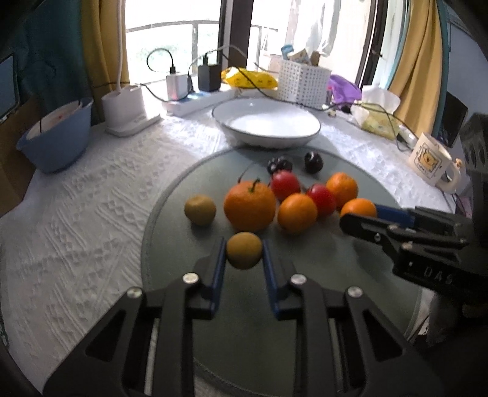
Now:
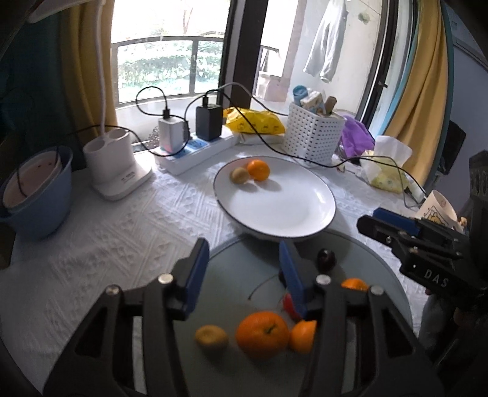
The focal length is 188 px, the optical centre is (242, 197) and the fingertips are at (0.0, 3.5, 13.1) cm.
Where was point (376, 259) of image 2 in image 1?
[365, 175]
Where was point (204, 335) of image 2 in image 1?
[192, 199]
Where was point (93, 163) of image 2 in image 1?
[110, 109]
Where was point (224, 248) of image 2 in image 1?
[220, 154]
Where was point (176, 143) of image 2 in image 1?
[181, 91]
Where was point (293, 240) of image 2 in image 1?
[281, 145]
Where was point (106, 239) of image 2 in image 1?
[117, 159]
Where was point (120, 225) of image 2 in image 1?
[131, 149]
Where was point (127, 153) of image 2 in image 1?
[139, 102]
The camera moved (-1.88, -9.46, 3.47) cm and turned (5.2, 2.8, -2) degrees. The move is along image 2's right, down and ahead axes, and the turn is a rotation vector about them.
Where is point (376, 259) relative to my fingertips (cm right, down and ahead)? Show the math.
Match in image 1: (365, 175)
Lens distortion: too large to triangulate
Depth ≈ 21.3 cm
Right of the camera ≈ 19.7 cm
Down from the camera ≈ 9.1 cm
From the fingertips = (right, down, depth) − fingertips = (19.7, 9.1, 21.3) − (0.0, 3.5, 13.1) = (19.7, 5.6, 8.2) cm
Between the fingers? no
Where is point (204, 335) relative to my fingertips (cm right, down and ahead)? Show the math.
Match in image 1: (192, 199)
Lens distortion: too large to triangulate
Depth ≈ 11.8 cm
Right of the camera ≈ -3.0 cm
Down from the camera ≈ 11.0 cm
From the fingertips = (right, down, depth) − fingertips = (-3.0, 11.0, 11.8) − (0.0, 3.5, 13.1) = (-3.0, 7.5, -1.3) cm
Between the fingers? no
